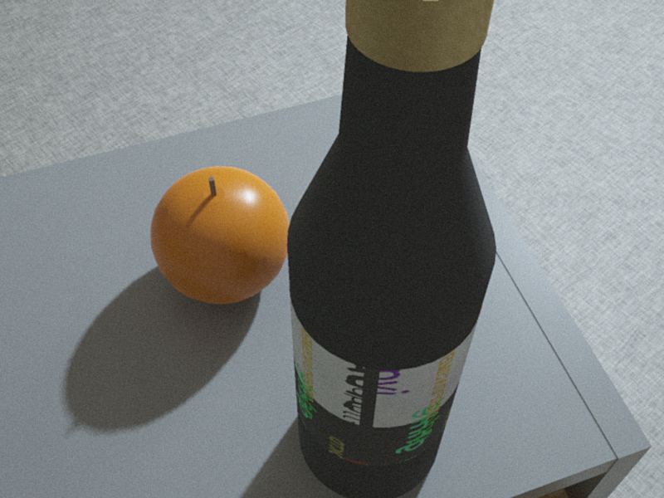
Input: Let me know the depth of the point at x=283, y=160. Give it in centimetres. Leave out the unit.
Output: 43.2
Input: Compute the depth of the point at x=335, y=21 in camera coordinates. Give it in centimetres. Leave out the unit.
Output: 124.8
Input: What is the distance between the camera and the point at x=184, y=485, in centimetres? Leave out the unit.
Output: 32.7
Input: The point at x=553, y=399 is less than 20cm from camera, true?
Output: no
